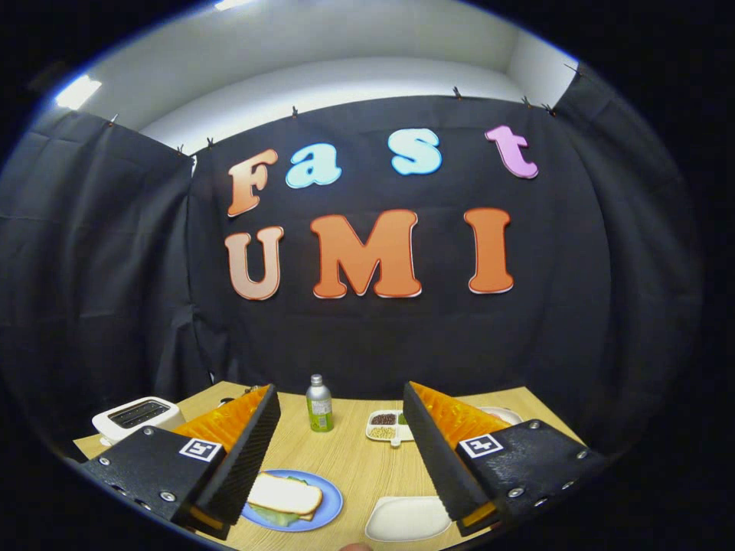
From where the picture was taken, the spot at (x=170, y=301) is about 91.2 centimetres away.
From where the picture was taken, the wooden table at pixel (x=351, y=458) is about 41.6 centimetres away.
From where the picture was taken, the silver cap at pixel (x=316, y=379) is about 53.9 centimetres away.
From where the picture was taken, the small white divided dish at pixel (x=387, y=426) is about 53.5 centimetres away.
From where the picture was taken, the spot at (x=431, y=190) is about 78.4 centimetres away.
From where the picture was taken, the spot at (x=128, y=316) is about 67.6 centimetres away.
